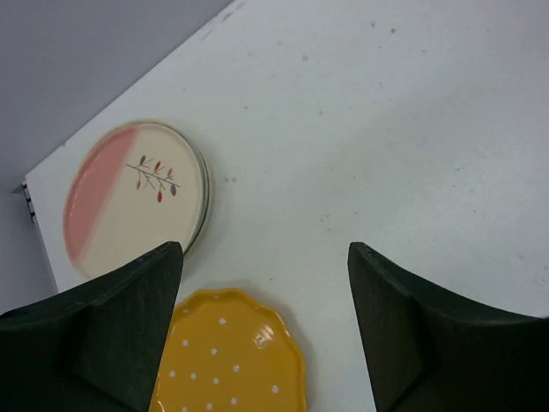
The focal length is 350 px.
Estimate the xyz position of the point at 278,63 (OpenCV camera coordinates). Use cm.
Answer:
(0.5, -18.5, 44.9)

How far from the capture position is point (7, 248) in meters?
0.509

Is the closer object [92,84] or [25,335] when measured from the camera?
[25,335]

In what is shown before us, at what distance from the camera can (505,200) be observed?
12.83 inches

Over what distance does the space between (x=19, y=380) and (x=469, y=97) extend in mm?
415

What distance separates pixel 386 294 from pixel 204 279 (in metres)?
0.341

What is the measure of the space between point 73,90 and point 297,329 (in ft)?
1.486

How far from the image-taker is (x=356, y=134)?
39.1cm

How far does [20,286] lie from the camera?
0.489 m

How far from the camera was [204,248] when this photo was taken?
0.421 m

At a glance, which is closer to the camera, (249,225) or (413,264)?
(413,264)

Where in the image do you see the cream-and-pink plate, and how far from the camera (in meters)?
(133, 192), 0.431 meters

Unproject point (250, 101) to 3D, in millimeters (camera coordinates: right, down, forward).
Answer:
(-31, -135, 450)

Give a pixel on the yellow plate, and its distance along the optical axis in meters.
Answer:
(229, 366), 0.367 meters

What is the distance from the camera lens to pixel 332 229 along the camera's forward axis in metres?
0.375

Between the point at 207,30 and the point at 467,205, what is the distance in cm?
41.9

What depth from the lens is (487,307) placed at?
0.258ft

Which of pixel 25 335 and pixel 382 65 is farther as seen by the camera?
pixel 382 65

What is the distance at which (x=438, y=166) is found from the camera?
35.4cm
